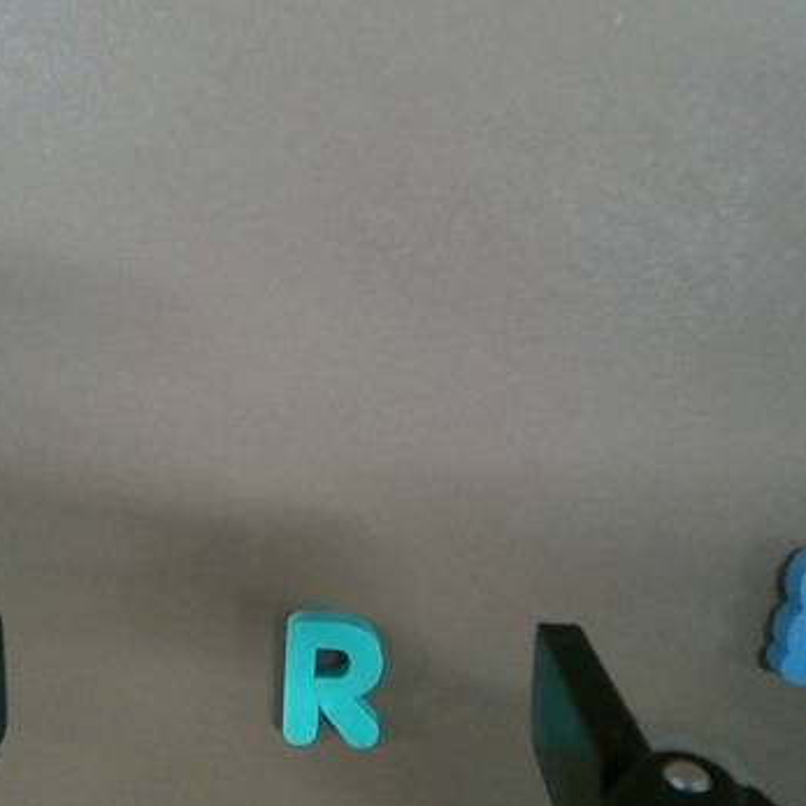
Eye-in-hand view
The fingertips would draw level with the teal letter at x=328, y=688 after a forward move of 0.062 m.
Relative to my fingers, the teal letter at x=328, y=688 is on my right.
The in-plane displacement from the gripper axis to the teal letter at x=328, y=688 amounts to 0.010 m right and 0.036 m down.
